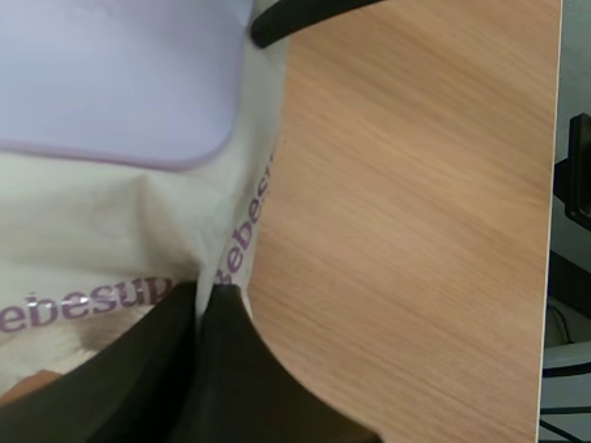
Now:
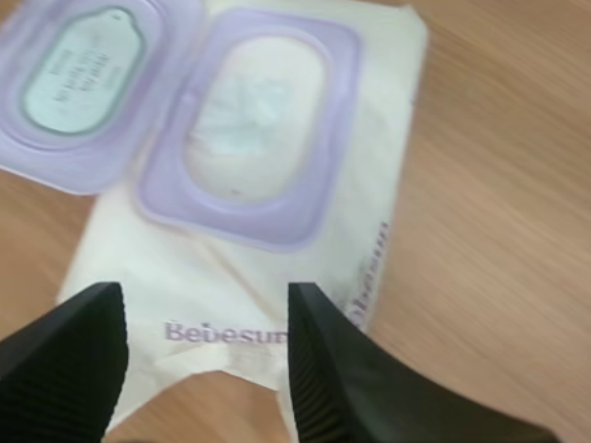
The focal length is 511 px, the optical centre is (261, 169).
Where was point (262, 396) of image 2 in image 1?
hidden
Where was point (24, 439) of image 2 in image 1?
on the gripper
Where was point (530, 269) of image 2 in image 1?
[403, 188]
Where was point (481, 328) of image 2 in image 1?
[368, 257]
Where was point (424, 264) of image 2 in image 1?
[299, 195]
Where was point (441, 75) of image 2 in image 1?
out of view
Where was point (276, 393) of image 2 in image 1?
hidden
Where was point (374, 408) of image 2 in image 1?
on the gripper
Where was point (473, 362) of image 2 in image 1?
[366, 296]
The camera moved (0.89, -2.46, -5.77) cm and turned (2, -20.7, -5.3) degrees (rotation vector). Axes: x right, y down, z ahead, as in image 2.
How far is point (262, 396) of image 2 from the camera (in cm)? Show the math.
In image 1: hidden, so can't triangulate
Depth ~ 22.3 cm
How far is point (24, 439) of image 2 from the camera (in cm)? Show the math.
In image 1: it moves with the camera, so can't triangulate
Depth ~ 7.4 cm
